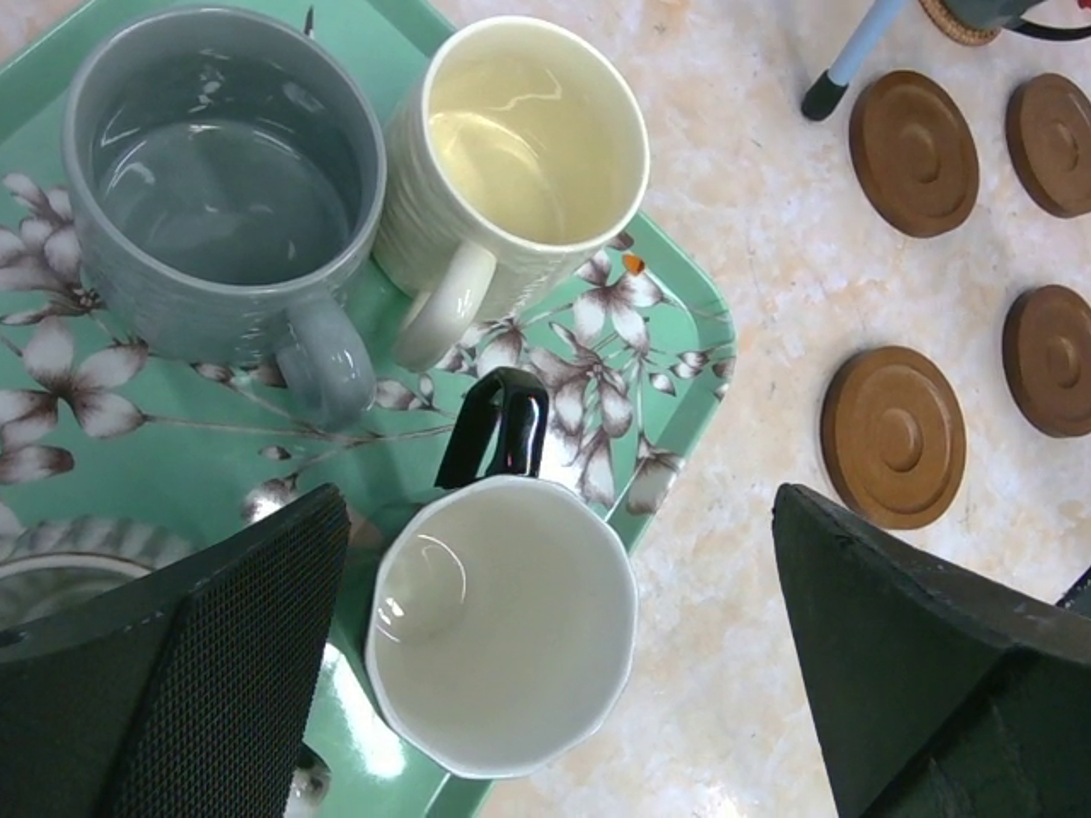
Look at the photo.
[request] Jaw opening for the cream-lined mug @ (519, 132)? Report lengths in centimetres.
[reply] 8.3 cm.
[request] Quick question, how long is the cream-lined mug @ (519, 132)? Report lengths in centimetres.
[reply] 12.1 cm.
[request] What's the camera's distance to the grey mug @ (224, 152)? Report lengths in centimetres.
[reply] 29.1 cm.
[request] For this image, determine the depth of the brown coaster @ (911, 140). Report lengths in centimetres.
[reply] 47.7 cm.
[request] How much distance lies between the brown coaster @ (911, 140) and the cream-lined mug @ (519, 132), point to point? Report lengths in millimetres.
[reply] 288 mm.
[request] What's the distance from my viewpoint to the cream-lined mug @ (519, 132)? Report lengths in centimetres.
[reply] 33.8 cm.
